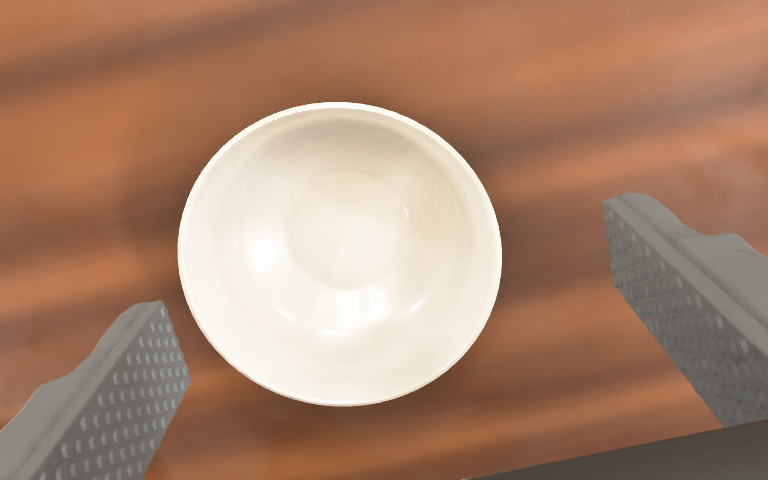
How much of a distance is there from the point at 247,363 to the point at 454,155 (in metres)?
0.095

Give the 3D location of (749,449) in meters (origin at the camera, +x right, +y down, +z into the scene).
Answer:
(0.034, 0.019, 0.068)

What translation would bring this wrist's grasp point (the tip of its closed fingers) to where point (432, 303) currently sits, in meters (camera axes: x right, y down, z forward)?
(0.016, 0.009, 0.072)

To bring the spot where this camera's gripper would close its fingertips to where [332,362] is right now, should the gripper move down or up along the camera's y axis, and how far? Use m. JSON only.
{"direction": "down", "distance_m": 0.029}

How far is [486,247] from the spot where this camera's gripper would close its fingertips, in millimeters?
55

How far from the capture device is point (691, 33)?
24.3 centimetres

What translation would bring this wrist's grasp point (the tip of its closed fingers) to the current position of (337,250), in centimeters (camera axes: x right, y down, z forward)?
(-1.8, -1.0, 7.6)

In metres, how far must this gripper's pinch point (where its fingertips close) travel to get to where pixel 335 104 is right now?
0.060

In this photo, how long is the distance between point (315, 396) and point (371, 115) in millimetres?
94

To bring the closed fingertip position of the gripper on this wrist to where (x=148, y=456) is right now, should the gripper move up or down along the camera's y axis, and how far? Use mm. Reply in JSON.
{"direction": "down", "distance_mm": 33}

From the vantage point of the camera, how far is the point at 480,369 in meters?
0.284

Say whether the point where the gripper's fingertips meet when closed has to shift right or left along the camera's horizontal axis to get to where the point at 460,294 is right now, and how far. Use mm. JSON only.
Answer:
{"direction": "right", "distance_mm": 25}

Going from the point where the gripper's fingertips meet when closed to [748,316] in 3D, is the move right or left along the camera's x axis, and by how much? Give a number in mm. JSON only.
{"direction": "right", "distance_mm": 54}

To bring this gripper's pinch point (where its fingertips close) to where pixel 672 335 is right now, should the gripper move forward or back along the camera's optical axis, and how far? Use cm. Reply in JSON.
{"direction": "back", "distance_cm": 4.2}

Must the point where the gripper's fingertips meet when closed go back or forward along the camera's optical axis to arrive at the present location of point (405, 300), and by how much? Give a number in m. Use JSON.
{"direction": "forward", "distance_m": 0.077}

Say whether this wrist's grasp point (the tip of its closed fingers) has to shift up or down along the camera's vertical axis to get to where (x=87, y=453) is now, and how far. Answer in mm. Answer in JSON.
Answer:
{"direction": "down", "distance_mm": 26}

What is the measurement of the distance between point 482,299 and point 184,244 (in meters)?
0.094

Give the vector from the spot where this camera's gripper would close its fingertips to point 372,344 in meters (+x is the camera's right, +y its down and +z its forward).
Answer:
(-0.005, 0.024, 0.076)

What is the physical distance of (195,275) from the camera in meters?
0.232

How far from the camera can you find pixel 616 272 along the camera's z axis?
17.9 cm
